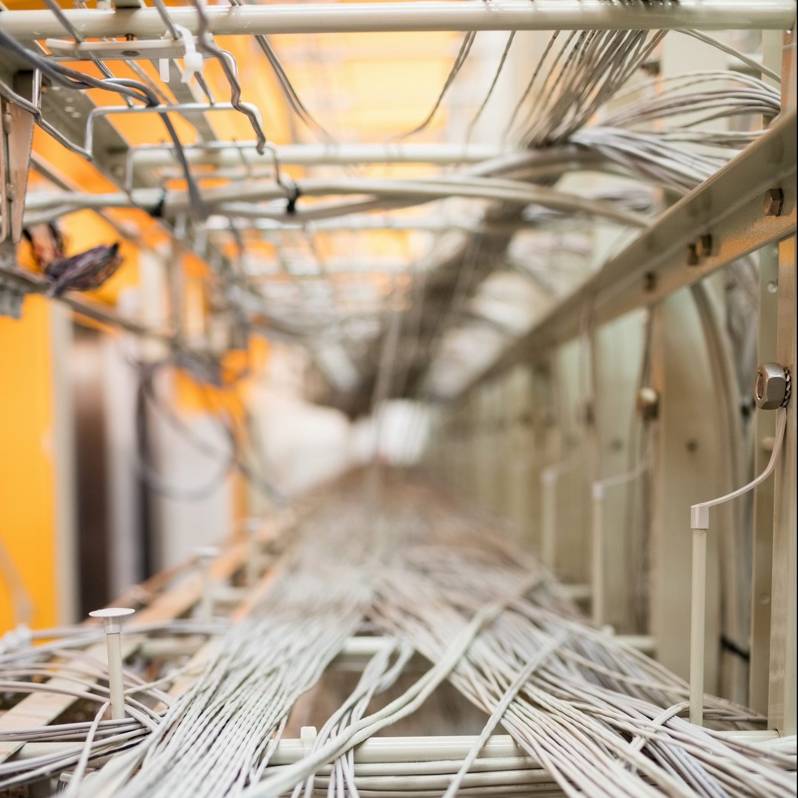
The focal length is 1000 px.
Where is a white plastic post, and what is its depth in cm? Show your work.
Location: (700, 573)
Edges: (690, 721), (781, 407)
Span in the image = sqrt((781 - 690)^2 + (721 - 407)^2) = 327 px
Physical span ≈ 15.5 cm
Depth = focal length * physical span / span in the image = 1000 * 15.5 / 327 = 47.4 cm
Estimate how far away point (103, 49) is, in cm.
46.0
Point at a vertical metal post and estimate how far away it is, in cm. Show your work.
Location: (764, 493)
Edges: (757, 710), (770, 247)
Span in the image = sqrt((770 - 757)^2 + (710 - 247)^2) = 463 px
Physical span ≈ 23.3 cm
Depth = focal length * physical span / span in the image = 1000 * 23.3 / 463 = 50.3 cm
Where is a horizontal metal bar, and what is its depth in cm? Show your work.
Location: (319, 155)
Edges: (128, 155), (571, 155)
Span in the image = 571 - 128 = 443 px
Physical span ≈ 27.4 cm
Depth = focal length * physical span / span in the image = 1000 * 27.4 / 443 = 61.9 cm
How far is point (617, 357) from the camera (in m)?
0.801
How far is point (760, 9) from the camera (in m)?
0.456
